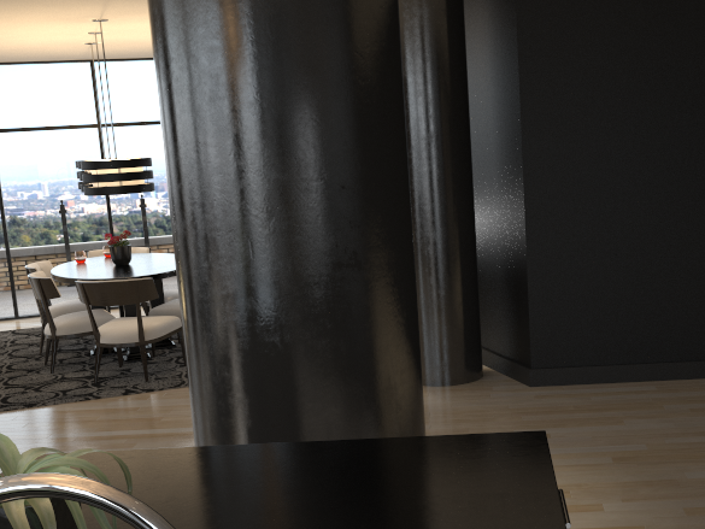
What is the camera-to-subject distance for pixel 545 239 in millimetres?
7034

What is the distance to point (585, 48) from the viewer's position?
6.86m

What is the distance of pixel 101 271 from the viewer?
9.08 m

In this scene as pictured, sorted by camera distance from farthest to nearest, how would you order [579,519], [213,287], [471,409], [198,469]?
[471,409]
[579,519]
[213,287]
[198,469]

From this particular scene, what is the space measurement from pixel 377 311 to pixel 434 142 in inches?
150

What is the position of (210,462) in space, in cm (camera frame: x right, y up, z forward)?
(-30, -42, 229)

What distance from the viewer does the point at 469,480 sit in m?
2.02

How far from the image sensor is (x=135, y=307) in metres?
9.00

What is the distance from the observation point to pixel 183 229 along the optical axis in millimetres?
3377

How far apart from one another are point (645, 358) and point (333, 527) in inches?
220

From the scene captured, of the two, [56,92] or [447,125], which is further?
[56,92]

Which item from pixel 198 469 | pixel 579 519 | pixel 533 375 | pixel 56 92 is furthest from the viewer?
pixel 56 92

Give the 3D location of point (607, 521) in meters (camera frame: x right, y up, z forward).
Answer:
(1.13, -1.14, 4.58)

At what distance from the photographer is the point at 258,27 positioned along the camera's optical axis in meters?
3.25

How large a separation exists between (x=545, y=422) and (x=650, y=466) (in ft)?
3.45

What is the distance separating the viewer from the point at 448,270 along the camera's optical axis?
727 centimetres

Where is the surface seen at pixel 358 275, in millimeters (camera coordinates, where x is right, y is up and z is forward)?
(21, -36, 3463)

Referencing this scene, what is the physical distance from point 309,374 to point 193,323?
0.40 m

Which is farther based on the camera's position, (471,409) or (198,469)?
(471,409)

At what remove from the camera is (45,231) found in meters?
12.1

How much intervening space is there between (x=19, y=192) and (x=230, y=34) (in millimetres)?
9318

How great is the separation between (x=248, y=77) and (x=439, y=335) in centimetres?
429
